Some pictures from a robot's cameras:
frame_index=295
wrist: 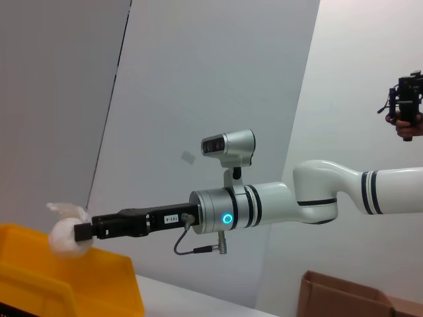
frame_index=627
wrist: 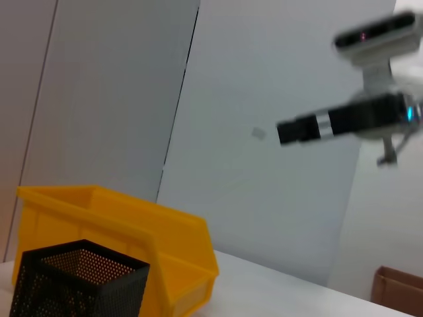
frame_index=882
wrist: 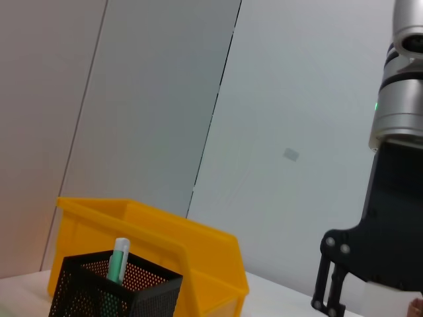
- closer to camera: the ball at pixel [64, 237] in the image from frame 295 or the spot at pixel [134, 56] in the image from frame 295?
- The ball at pixel [64, 237] in the image from frame 295
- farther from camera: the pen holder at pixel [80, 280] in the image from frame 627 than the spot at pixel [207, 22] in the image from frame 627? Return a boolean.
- False
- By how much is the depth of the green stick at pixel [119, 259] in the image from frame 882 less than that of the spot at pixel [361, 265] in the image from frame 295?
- 265.1 cm
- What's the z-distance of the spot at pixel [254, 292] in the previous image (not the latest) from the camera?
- 65.9 cm
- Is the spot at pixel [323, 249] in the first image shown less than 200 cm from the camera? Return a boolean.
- False
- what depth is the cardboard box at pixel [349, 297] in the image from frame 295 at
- 275.2 cm
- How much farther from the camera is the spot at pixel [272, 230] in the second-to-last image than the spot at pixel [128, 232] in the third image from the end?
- 34.0 cm
